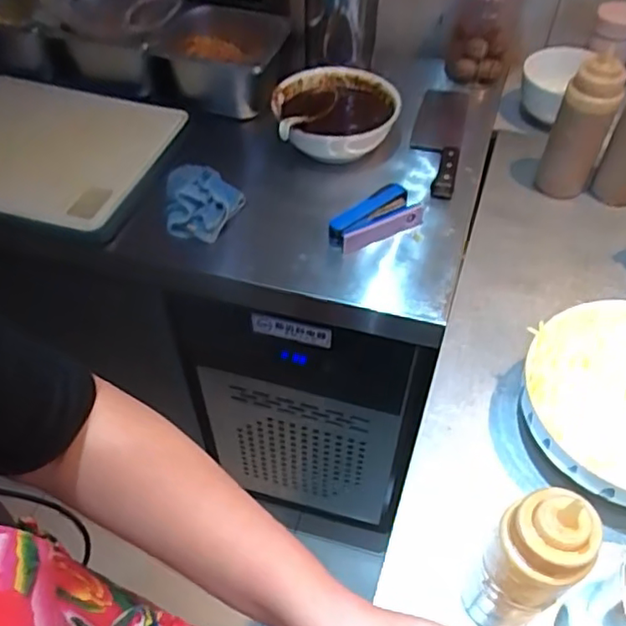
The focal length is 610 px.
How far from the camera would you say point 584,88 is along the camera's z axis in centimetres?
81.9

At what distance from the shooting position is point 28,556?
0.227m

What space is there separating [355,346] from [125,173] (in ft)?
1.774

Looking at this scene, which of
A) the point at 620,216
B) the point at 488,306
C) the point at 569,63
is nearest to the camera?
the point at 488,306

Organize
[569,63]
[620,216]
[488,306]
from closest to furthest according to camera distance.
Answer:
[488,306] < [620,216] < [569,63]

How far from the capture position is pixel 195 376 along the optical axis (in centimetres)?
97.0

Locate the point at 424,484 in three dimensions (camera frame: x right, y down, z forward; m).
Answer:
(0.114, 0.179, 0.609)

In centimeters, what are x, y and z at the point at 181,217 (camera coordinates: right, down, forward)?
(-16.7, -11.4, 80.5)

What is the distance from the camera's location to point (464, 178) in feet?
2.996

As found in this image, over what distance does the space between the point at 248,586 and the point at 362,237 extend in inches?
21.24

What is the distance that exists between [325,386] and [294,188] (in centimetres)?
28.2

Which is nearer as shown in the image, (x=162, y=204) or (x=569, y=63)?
(x=162, y=204)

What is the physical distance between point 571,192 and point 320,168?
0.361 m

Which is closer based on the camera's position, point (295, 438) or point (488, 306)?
point (488, 306)

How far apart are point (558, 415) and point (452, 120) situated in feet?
2.182

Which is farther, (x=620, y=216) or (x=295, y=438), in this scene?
(x=295, y=438)

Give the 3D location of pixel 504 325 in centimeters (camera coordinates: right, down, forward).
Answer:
(22.7, 2.1, 73.9)

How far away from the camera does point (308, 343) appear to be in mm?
827

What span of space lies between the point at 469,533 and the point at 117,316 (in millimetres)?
574

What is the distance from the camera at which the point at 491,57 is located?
43.50 inches

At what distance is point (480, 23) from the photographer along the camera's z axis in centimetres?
105.0

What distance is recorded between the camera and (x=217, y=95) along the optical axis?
0.945m

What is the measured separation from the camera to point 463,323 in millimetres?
746
